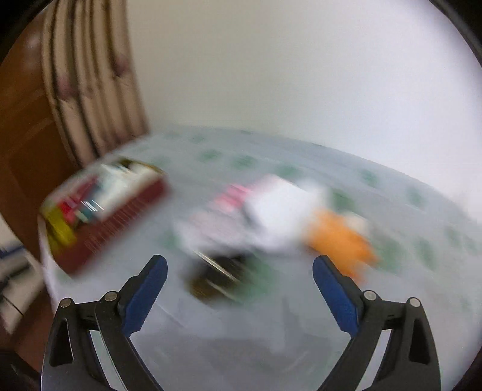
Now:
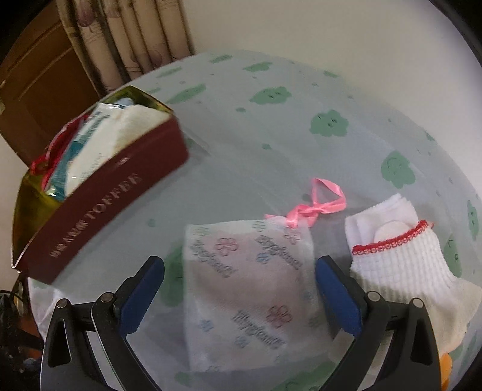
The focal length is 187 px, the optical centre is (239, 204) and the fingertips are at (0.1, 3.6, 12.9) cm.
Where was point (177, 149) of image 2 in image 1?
[163, 190]
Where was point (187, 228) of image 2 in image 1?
[181, 231]
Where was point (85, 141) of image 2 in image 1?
[101, 189]
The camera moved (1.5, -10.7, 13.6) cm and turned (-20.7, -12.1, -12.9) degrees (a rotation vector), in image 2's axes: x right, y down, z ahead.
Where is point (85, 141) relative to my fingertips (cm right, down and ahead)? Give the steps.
Match in image 1: (101, 189)
Lens distortion: too large to triangulate
Depth by eye ≈ 13.9 cm
Right of the camera ≈ -16.4 cm
Down from the camera ≈ -6.7 cm
Offset = (right, down, depth) − fingertips = (-16.4, -6.7, 13.9) − (0.1, 3.6, 12.9) = (-16.5, -10.3, 1.0) cm
If I closed now, would that point be between the fingertips? no
